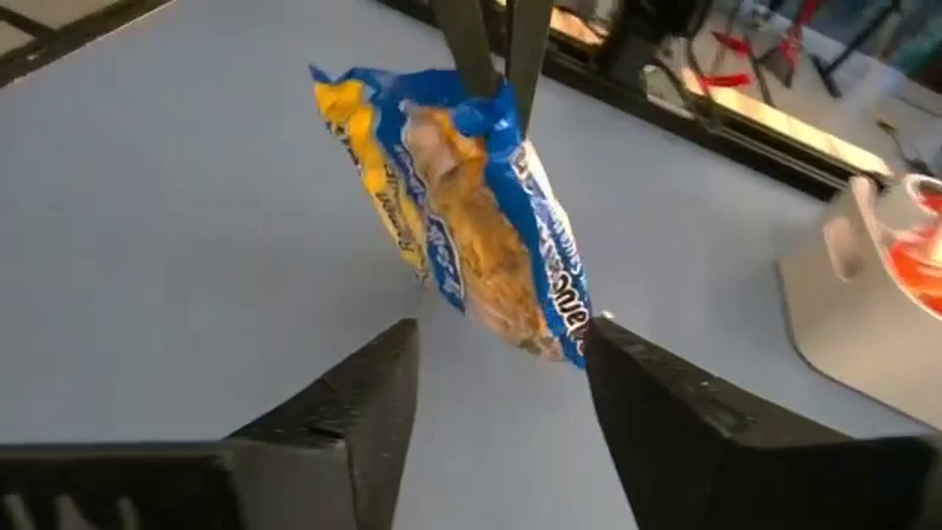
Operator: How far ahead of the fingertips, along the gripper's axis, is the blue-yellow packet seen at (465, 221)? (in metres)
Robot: Around 0.042 metres forward.
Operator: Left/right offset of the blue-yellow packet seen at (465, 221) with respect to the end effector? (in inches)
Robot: Just about 0.5 inches to the left.
